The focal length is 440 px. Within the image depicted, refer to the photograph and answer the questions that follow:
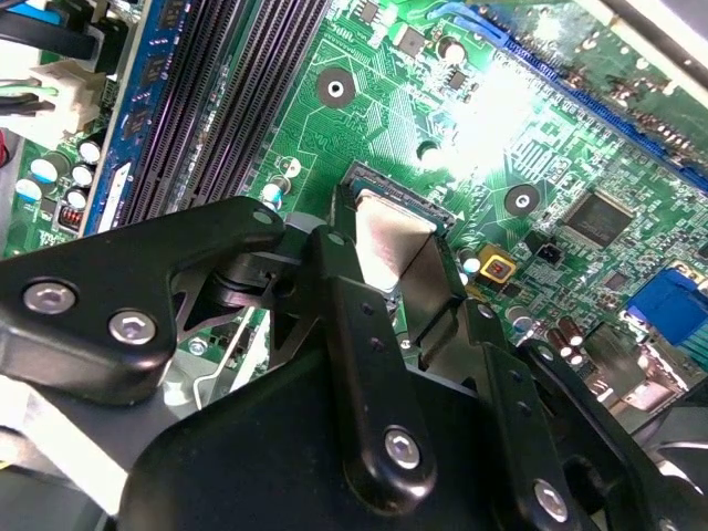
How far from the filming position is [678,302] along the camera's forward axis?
15.8 centimetres

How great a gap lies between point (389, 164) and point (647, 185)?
9.1 centimetres

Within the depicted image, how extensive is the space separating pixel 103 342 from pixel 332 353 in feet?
0.12

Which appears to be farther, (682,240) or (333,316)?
(682,240)

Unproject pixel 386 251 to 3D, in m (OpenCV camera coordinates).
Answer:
(0.012, -0.004, 0.156)

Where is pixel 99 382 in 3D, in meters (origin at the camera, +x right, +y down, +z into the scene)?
(-0.036, 0.017, 0.061)

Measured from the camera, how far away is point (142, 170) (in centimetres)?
14.0

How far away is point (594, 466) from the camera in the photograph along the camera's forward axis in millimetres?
97

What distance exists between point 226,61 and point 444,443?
0.12 metres

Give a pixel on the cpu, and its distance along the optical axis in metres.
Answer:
(394, 249), 0.155 metres

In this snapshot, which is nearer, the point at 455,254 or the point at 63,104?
the point at 63,104

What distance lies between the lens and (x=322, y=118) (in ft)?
0.46

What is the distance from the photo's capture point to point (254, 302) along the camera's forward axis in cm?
11.1

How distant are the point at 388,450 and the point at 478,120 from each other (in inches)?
4.40

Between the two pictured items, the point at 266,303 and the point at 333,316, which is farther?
the point at 266,303

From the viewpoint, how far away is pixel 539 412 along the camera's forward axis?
0.288ft

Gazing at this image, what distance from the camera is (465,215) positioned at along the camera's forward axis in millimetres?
157

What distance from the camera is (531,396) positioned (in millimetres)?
92
